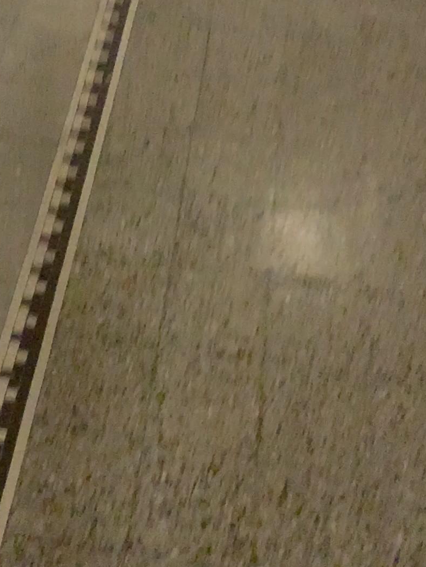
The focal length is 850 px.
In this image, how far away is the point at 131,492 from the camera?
1.44 metres

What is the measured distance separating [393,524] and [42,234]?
2.87 feet

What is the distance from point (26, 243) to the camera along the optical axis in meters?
1.74

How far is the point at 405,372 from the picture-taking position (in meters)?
1.64

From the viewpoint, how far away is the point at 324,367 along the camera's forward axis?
1.63 metres

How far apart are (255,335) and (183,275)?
0.20m

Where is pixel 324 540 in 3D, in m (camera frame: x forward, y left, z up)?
(1.43, -0.18, -0.42)

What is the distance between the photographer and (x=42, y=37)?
7.02ft

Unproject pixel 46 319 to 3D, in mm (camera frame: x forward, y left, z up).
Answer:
(1634, 322, -70)

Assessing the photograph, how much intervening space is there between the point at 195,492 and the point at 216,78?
1.08 m

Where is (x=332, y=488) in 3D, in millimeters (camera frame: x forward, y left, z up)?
(1481, -202, -349)

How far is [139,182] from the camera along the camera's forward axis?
1870 mm

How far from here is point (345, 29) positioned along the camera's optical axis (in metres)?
2.26

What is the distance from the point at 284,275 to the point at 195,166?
347mm

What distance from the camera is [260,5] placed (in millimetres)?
2295

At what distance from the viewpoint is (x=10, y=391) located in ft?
5.03
